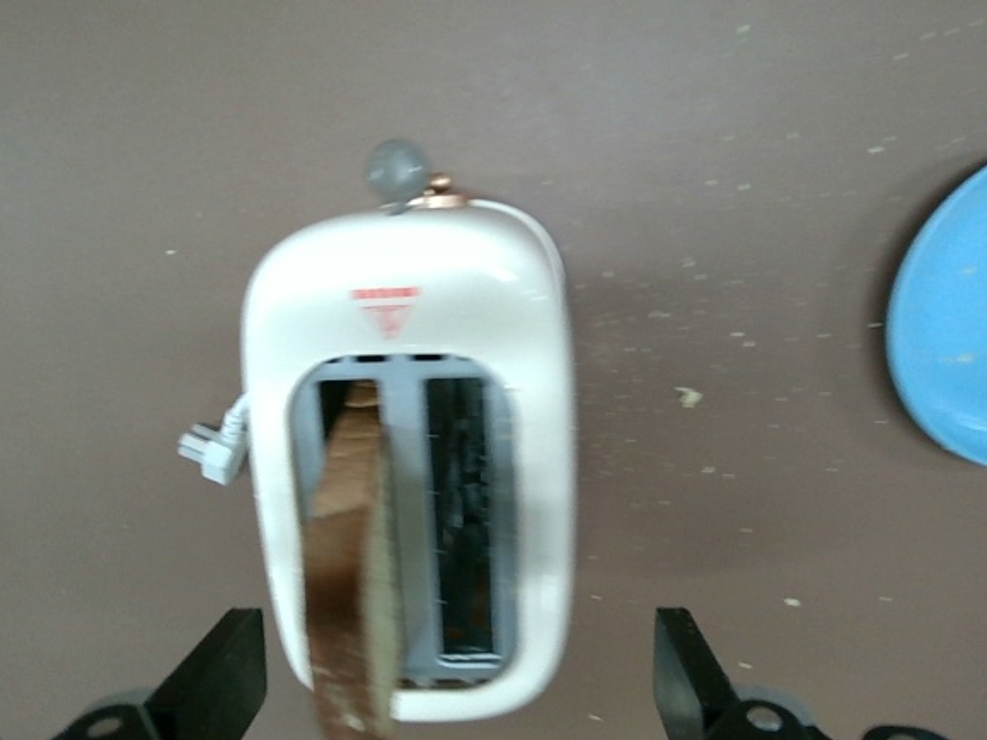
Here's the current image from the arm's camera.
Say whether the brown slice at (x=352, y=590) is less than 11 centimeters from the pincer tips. Yes.
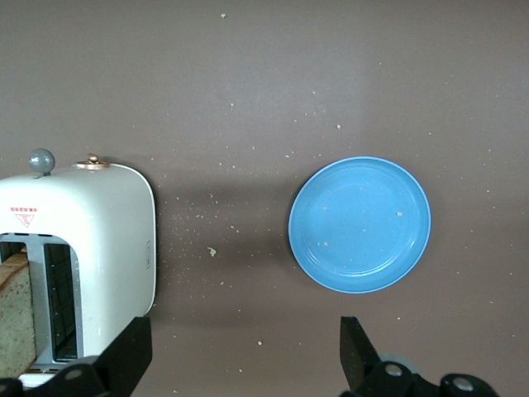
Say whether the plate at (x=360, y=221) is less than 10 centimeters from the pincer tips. No.
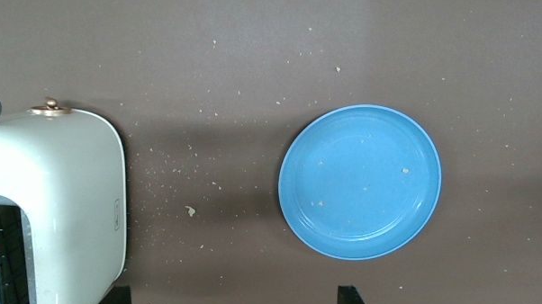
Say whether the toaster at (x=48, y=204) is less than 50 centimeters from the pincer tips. Yes.
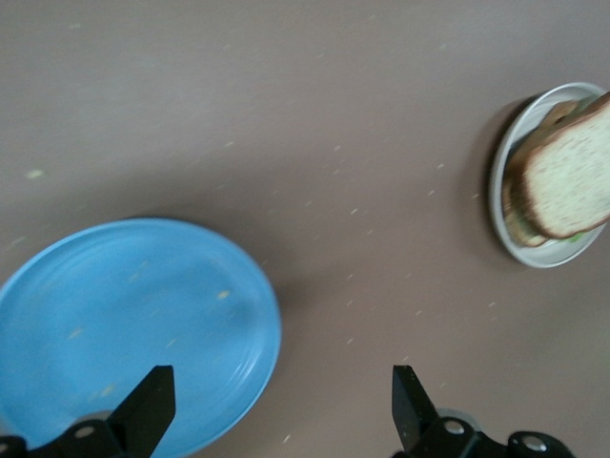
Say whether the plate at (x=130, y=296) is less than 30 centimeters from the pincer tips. Yes.
